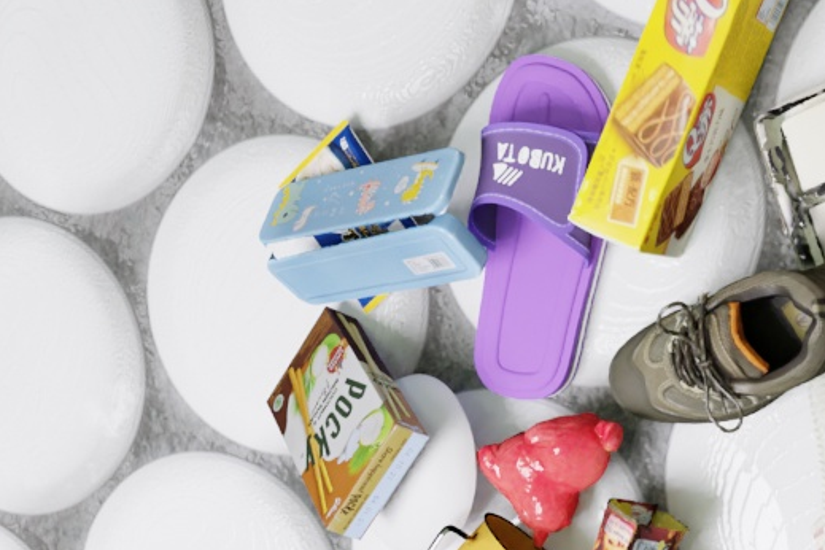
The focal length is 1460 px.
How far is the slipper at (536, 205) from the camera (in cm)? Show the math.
Opposite edges: (543, 53), (528, 398)
Physical size across the line of sight ≈ 26.5 cm
Size in pixels = √((543 - 528)² + (398 - 53)²) = 345 px
Depth = focal length × physical size / size in pixels = 1460 × 26.5 / 345 = 112.1 cm
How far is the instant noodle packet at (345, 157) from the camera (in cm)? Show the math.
Opposite edges: (303, 157), (387, 296)
Physical size across the line of sight ≈ 13.4 cm
Size in pixels = √((387 - 303)² + (296 - 157)²) = 162 px
Depth = focal length × physical size / size in pixels = 1460 × 13.4 / 162 = 120.8 cm
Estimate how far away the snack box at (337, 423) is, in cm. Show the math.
Opposite edges: (324, 309), (357, 537)
Physical size across the line of sight ≈ 18.4 cm
Size in pixels = √((357 - 324)² + (537 - 309)²) = 230 px
Depth = focal length × physical size / size in pixels = 1460 × 18.4 / 230 = 116.8 cm
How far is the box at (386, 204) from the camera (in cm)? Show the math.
Opposite edges: (267, 266), (466, 225)
Physical size across the line of sight ≈ 15.9 cm
Size in pixels = √((466 - 267)² + (266 - 225)²) = 203 px
Depth = focal length × physical size / size in pixels = 1460 × 15.9 / 203 = 114.4 cm
